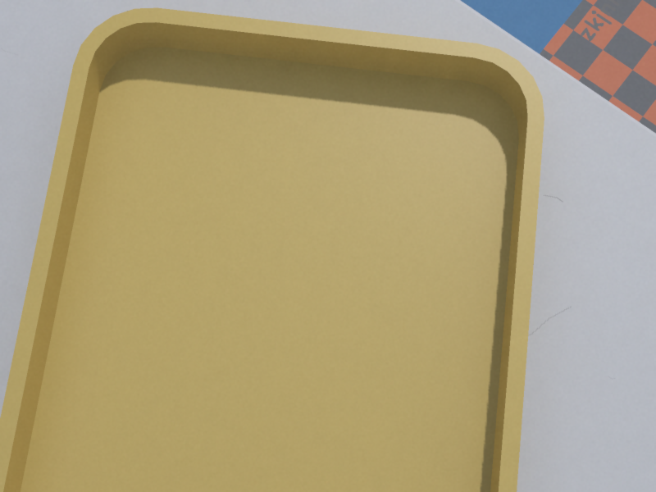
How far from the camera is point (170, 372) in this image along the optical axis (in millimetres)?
315

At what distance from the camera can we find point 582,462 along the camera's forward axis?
31.0cm

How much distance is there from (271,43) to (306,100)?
0.065 ft

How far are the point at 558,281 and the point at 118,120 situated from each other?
13.8cm

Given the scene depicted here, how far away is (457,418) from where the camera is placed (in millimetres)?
311

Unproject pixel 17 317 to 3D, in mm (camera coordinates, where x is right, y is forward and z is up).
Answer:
(-88, 322, -20)

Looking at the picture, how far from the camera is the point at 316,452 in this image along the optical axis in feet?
1.011

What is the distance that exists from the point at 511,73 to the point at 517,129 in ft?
0.064

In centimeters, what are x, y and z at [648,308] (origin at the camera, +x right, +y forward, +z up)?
(9.1, 32.3, -1.8)

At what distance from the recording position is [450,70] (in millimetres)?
334

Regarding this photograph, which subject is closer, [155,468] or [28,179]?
[155,468]

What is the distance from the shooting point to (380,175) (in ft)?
1.087

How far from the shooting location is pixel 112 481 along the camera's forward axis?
1.004 ft

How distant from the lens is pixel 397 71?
0.340 metres

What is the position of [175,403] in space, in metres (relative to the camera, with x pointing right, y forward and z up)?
(-0.042, 0.312, -0.044)

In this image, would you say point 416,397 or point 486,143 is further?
point 486,143

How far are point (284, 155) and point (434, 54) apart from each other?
0.172 feet

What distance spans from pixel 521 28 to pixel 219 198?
0.829m

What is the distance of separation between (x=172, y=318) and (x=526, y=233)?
0.101 metres

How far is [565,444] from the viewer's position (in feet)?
1.023

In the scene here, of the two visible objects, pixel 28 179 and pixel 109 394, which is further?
pixel 28 179
